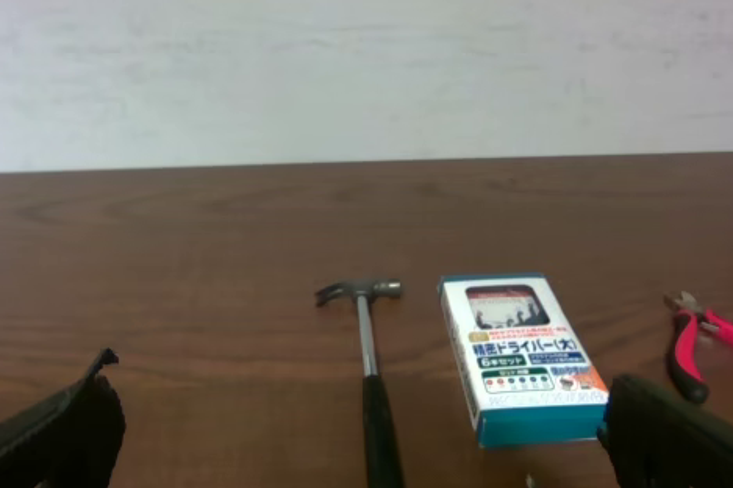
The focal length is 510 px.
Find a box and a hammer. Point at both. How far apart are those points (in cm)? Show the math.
Box: at (535, 388), depth ≈ 28.5 cm
Hammer: at (385, 476), depth ≈ 25.4 cm
Gap in the image plane ≈ 9.3 cm
Depth gap = 28.5 - 25.4 = 3.1 cm
Straight-line distance = sqrt(gap in the image plane^2 + depth gap^2) = sqrt(9.3^2 + 3.1^2) = 9.8 cm
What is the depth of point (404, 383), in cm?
31.9
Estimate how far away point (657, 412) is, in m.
0.080
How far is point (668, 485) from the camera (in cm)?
7.9
